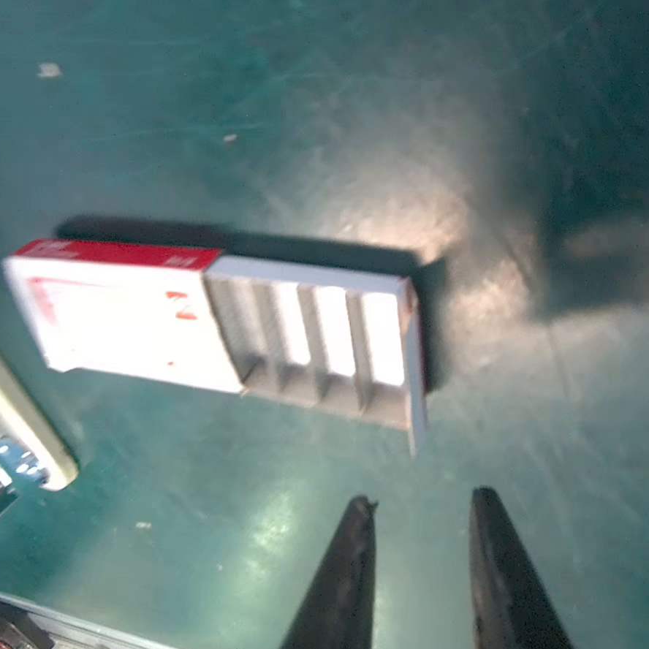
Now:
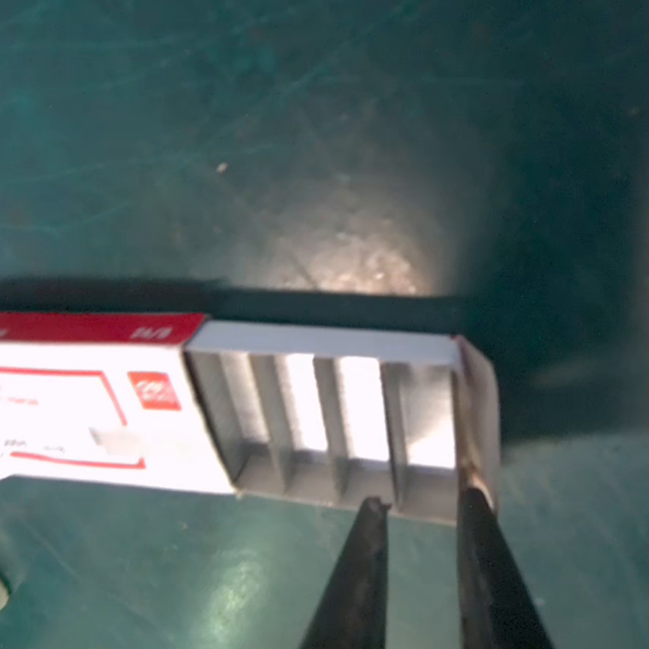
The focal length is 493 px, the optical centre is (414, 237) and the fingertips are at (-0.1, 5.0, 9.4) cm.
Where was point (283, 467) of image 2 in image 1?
[278, 375]
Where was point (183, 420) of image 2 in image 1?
[204, 330]
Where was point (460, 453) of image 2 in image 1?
[407, 373]
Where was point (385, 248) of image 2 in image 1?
[351, 206]
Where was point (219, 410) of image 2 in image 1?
[230, 326]
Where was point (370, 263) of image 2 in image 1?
[341, 217]
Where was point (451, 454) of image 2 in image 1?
[401, 373]
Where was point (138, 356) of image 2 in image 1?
[171, 278]
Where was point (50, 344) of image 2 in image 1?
[107, 265]
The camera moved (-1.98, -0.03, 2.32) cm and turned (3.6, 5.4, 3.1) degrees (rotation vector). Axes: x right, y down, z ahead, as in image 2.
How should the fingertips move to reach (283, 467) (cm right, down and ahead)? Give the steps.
Match in image 1: (278, 375)
Lens distortion: small
Corrected for the turn = (278, 375) rotated by (-3.6, -5.4, -3.1) degrees = (232, 423)
Disparity in x = 232 - 283 = -51 px
Pixels from centre = 232 - 414 = -182 px
Depth = (focal length · move right - pixels from centre · move ahead) / disparity = (493 · (-1.98) - (-182) · 2.32) / (-51) = (-976.14 - (-422.24)) / (-51) = -553.9 / (-51) = 10.9 cm
Right of the camera ≈ -2.9 cm
Down from the camera ≈ 4.8 cm
Offset = (right, down, depth) - fingertips = (-2.9, 4.8, 10.9) - (-0.1, 5.0, 9.4) = (-2.8, -0.2, 1.5) cm
Between the fingers? maybe
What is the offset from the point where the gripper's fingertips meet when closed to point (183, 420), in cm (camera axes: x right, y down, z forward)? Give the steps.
Match in image 1: (204, 330)
Lens distortion: small, but non-square pixels can throw off triangulation
Depth by eye ≈ 10.0 cm
Right of the camera ≈ -4.7 cm
Down from the camera ≈ 3.5 cm
Offset = (right, down, depth) - fingertips = (-4.7, 3.5, 10.0) - (-0.1, 5.0, 9.4) = (-4.6, -1.5, 0.6) cm
Between the fingers? maybe
